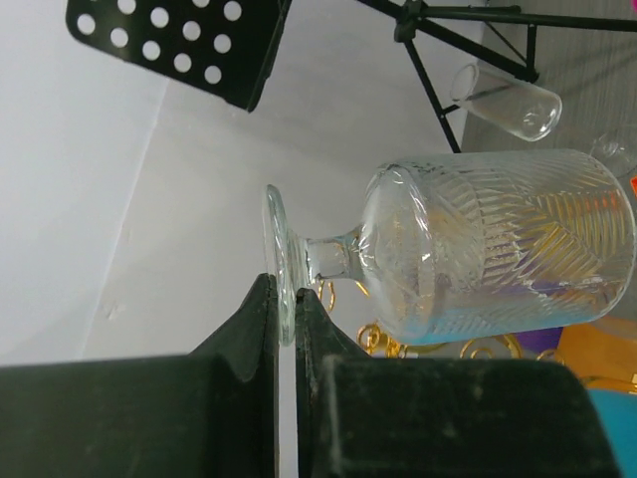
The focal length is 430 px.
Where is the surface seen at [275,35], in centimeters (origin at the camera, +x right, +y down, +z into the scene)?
(-5.8, -27.1, 56.9)

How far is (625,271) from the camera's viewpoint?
5.35 inches

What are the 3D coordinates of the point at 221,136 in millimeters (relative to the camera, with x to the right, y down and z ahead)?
(-174, -182, 762)

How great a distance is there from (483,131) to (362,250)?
2.551 ft

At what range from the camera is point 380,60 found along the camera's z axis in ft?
2.875

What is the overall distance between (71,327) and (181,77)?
1.394 feet

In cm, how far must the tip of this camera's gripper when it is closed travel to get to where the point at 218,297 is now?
62.4

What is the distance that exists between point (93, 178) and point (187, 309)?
0.266 m

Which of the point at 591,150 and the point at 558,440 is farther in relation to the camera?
the point at 591,150

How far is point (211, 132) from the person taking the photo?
75.7cm

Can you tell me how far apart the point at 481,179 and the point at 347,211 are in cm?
70.1

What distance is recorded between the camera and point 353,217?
33.04 inches

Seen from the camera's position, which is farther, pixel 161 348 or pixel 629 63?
pixel 161 348

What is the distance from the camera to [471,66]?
480 millimetres

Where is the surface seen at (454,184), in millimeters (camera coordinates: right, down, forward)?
(41, -17, 133)

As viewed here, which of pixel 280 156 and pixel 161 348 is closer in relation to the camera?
pixel 161 348

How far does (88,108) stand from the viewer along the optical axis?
0.693 metres

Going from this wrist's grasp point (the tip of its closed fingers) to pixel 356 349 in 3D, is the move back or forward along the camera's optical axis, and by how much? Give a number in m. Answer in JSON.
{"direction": "back", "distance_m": 0.058}

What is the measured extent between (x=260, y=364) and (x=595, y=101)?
706 millimetres

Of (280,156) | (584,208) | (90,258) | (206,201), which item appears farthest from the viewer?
(280,156)

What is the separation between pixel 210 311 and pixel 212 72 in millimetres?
388

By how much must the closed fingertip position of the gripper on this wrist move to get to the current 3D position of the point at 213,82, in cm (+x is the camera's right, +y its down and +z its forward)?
(-13.8, -23.8, 44.6)

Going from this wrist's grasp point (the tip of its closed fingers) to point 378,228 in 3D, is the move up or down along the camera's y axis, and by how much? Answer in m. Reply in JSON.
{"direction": "up", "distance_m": 0.022}

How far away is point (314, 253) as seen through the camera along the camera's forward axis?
5.71 inches

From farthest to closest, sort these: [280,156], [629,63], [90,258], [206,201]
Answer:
1. [280,156]
2. [206,201]
3. [90,258]
4. [629,63]

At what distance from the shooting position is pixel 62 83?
0.682m

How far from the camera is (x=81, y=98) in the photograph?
690 millimetres
